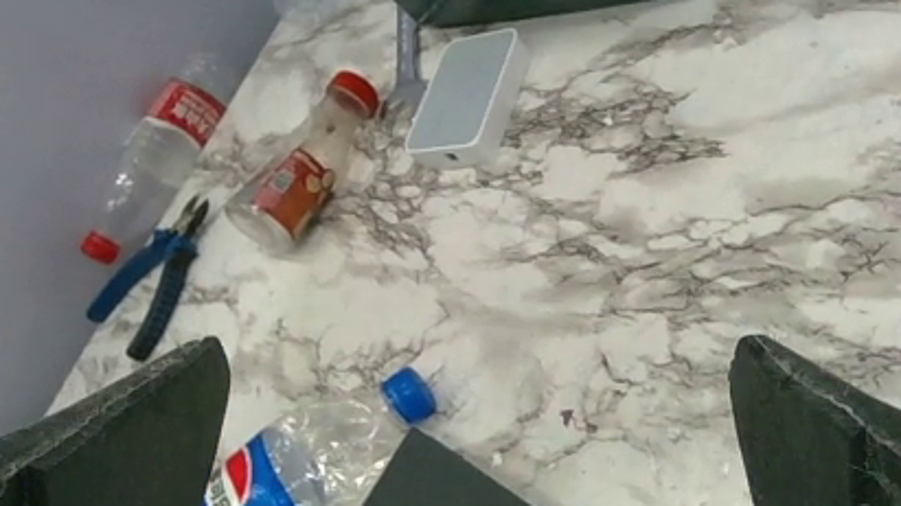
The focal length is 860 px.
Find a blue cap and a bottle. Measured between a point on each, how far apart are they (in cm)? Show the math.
Blue cap: pixel (406, 393), depth ≈ 48.6 cm
Bottle: pixel (314, 461), depth ≈ 49.0 cm
Gap across the image ≈ 6.6 cm
Depth gap = 49.0 − 48.6 = 0.4 cm
Straight-line distance = √(gap across the image² + depth gap²) = √(6.6² + 0.4²) = 6.6 cm
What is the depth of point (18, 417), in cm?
77.3
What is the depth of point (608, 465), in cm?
42.3
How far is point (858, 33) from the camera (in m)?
0.472
